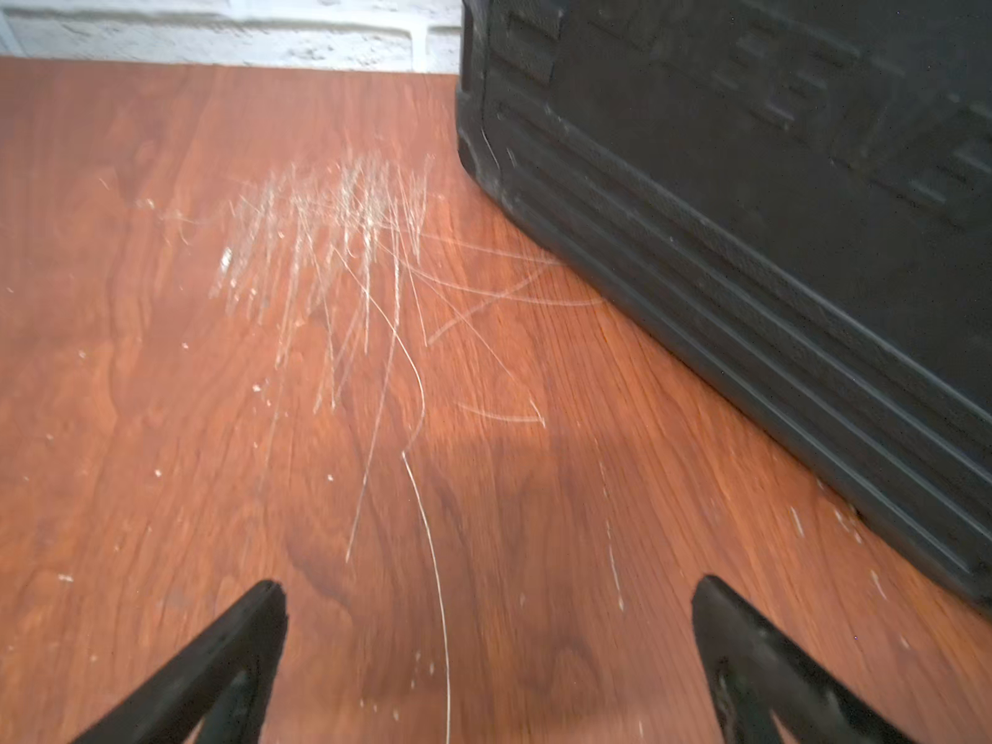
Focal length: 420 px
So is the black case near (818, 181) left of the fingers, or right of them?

That's right.

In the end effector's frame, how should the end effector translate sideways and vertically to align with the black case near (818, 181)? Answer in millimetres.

Move 101 mm right and 78 mm up.

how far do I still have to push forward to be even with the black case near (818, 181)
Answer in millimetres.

The black case near (818, 181): 78 mm.

